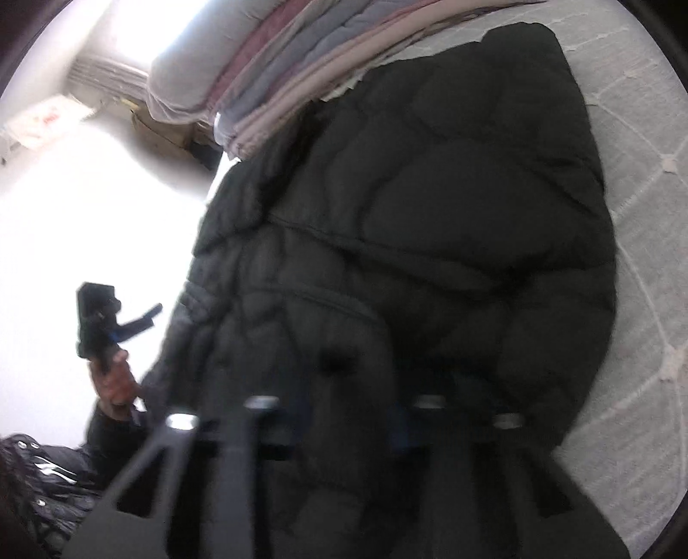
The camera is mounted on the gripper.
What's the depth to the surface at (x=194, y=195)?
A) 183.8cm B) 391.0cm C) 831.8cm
A
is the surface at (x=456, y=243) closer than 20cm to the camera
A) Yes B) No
A
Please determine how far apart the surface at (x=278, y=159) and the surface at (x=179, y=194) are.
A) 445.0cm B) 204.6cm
B
